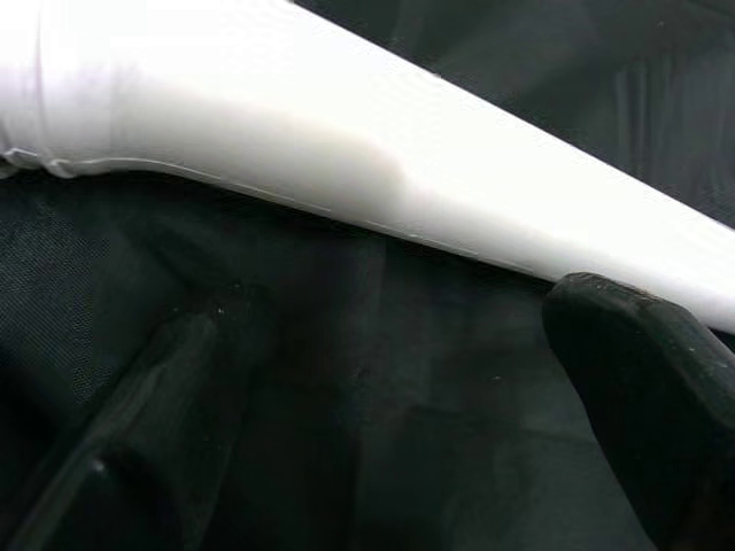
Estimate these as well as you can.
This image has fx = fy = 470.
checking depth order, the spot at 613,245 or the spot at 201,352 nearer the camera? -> spot at 201,352
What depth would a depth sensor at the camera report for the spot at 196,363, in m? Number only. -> 0.066
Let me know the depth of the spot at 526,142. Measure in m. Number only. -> 0.114
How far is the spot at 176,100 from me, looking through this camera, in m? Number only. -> 0.077
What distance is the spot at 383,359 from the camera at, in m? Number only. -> 0.117
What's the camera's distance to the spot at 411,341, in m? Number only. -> 0.121
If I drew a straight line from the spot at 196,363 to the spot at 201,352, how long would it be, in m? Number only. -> 0.002
